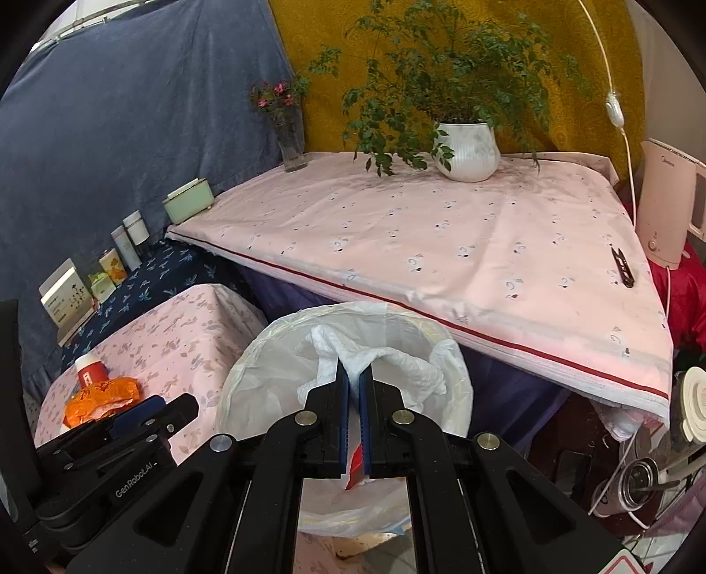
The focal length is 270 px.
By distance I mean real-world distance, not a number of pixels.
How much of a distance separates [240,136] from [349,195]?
77.9 centimetres

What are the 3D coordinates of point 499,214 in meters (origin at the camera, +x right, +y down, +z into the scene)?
(0.241, -0.137, 0.397)

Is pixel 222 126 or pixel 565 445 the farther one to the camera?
pixel 222 126

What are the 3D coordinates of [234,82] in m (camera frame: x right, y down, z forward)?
(-0.512, -0.910, 0.813)

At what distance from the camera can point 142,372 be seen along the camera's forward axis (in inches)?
13.03

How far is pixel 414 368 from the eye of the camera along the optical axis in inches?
5.32

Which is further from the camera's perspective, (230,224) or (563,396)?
(230,224)

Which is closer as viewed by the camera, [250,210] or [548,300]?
[548,300]

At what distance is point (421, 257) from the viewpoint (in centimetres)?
34.0

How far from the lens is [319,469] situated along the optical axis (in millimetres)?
66

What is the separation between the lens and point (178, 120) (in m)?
0.753

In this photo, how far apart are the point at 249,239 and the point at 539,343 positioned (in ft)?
1.619

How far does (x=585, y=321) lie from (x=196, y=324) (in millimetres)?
523

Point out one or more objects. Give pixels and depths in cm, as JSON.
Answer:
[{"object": "white bag", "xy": [398, 358], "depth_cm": 12.9}, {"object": "potted plant", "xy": [465, 145], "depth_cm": 47.3}, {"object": "higher tabletop", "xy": [441, 246], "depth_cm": 35.4}]

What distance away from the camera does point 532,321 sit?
21.9cm

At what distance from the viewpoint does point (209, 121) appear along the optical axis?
2.768 ft

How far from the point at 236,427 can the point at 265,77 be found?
1240 mm

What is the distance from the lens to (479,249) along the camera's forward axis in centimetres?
33.1
